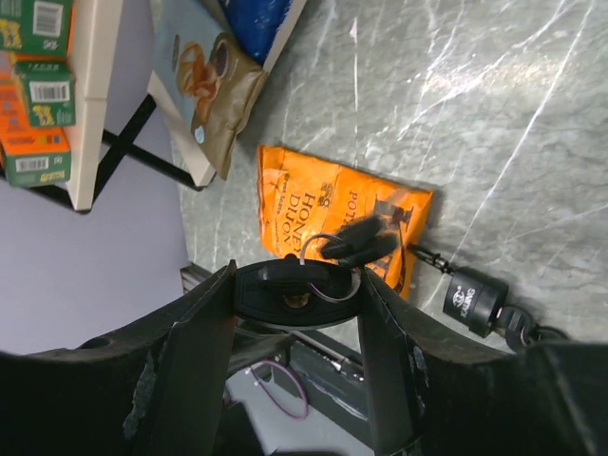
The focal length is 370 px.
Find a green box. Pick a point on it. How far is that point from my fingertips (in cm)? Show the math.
Where the fingertips would meet: pixel (297, 272), depth ≈ 14.9 cm
Green box: pixel (45, 81), depth ≈ 39.1 cm
Forward = object depth - fingertip depth = 39.1 - 14.9 = 24.2 cm
Right of the fingertips ≈ -27.7 cm
Down from the fingertips ≈ -17.2 cm
Straight-line distance = sqrt(forward^2 + right^2 + down^2) = sqrt(24.2^2 + (-27.7)^2 + (-17.2)^2) = 40.6 cm
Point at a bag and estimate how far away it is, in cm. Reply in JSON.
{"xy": [311, 195], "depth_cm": 49.6}
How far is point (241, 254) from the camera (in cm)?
69.9
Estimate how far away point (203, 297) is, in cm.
10.3
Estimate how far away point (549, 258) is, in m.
0.325
